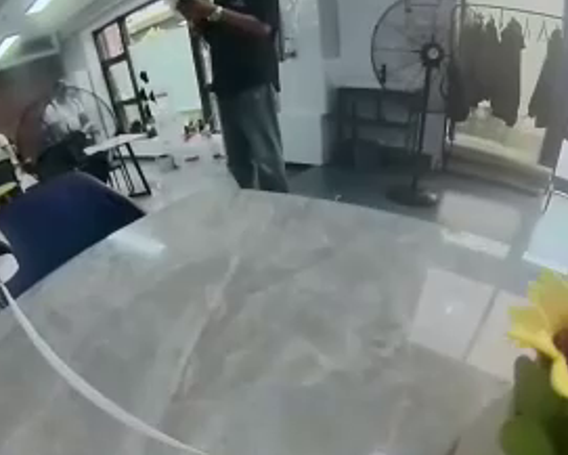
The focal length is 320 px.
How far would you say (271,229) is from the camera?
1.793ft

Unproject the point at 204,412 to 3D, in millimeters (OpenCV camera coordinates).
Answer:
(-74, 165, 248)

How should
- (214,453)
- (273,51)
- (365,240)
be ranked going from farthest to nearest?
(273,51)
(365,240)
(214,453)

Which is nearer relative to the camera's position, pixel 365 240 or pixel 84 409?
pixel 84 409

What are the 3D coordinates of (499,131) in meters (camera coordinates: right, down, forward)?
(2.074, -1.045, 2.879)

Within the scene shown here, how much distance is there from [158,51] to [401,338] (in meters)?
5.603

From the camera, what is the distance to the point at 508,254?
0.453m

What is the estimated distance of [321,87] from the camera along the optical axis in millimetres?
3053

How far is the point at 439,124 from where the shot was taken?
2919 mm

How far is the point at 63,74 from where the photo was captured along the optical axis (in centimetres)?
513.1

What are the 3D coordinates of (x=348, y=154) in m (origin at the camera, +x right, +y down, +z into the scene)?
(0.675, -0.782, 3.410)

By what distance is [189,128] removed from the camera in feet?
16.083

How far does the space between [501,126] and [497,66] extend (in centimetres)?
70.5

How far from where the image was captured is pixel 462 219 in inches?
88.40

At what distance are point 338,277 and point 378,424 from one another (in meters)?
0.212

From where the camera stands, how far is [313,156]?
3.345 m

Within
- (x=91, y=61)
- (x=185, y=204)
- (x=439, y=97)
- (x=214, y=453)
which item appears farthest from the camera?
(x=91, y=61)

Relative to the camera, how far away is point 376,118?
10.265ft

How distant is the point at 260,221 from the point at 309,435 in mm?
401

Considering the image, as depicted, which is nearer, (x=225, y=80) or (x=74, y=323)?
(x=74, y=323)

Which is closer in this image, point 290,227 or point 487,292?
point 487,292

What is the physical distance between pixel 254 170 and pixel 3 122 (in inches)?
211.81

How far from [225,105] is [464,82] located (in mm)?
2077
